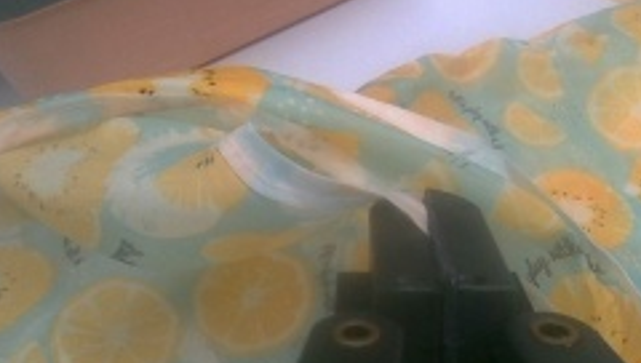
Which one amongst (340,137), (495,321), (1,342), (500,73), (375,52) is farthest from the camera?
(375,52)

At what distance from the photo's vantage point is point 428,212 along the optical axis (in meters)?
0.110

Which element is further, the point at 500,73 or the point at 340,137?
the point at 500,73

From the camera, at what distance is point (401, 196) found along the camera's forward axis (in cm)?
12.8

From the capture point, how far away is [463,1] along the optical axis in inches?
14.62

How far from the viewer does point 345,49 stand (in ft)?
1.172

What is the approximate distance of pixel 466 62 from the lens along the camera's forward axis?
29.9 cm

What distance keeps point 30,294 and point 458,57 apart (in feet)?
0.730

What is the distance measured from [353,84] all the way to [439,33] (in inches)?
2.61

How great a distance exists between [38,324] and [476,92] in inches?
8.58

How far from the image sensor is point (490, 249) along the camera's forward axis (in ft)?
0.289

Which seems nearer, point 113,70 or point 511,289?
point 511,289

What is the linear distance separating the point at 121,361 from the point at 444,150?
0.478 ft

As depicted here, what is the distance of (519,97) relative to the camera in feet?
0.937

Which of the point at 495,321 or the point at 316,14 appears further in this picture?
the point at 316,14

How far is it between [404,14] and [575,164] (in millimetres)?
162

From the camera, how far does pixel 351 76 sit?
1.113 feet

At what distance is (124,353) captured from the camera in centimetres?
21.3

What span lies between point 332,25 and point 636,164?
0.673 ft

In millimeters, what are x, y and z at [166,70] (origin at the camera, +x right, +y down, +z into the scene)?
(-90, -65, 355)

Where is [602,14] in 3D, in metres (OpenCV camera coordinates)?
(0.152, -0.090, 0.304)

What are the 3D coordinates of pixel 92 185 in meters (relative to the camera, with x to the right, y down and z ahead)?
(-0.067, 0.001, 0.178)

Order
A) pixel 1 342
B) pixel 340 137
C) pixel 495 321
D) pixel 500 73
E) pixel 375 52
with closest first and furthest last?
pixel 495 321, pixel 340 137, pixel 1 342, pixel 500 73, pixel 375 52
